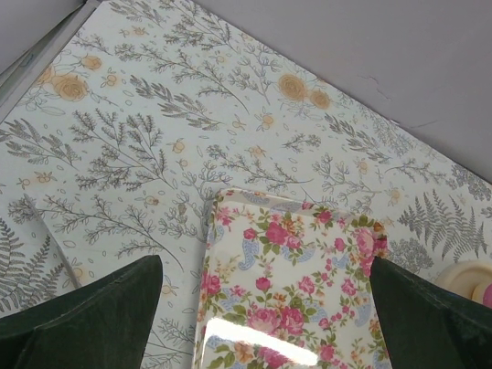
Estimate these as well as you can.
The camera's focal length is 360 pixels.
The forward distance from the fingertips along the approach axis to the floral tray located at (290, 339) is 2.3 in.
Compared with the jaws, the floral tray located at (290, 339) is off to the right.
